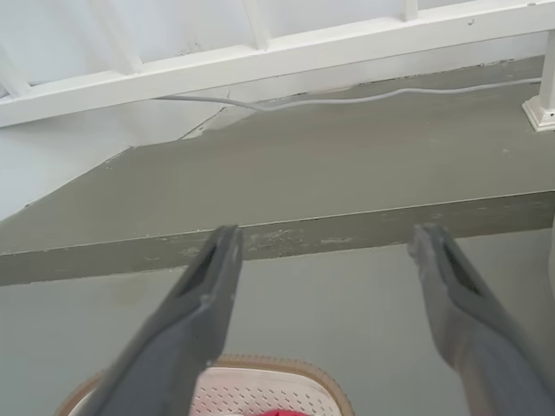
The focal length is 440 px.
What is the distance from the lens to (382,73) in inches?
31.32

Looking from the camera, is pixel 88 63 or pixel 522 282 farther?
pixel 88 63

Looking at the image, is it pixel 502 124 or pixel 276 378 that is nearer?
pixel 276 378

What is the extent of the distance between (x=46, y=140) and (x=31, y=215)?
0.133 meters

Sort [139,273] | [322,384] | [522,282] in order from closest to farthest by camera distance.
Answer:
[322,384] → [522,282] → [139,273]

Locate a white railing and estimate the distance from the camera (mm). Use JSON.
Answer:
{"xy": [366, 45], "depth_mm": 546}

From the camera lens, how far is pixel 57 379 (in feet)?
2.012

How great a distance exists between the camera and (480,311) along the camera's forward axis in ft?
0.256

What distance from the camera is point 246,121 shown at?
83.2cm

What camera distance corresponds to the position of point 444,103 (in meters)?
0.698

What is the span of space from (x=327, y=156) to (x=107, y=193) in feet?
1.274

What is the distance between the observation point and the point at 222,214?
645mm

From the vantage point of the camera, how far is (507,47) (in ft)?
2.368

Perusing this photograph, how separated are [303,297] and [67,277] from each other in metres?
0.413

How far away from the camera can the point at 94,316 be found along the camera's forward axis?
676 millimetres

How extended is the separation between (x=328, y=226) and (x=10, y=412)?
1.608 ft

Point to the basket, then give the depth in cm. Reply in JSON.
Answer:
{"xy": [277, 387], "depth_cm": 40.8}

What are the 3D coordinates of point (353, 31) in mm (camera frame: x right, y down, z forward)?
(98, -227, 548)

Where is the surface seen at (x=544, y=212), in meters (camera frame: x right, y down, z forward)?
(0.344, 0.006, 0.533)
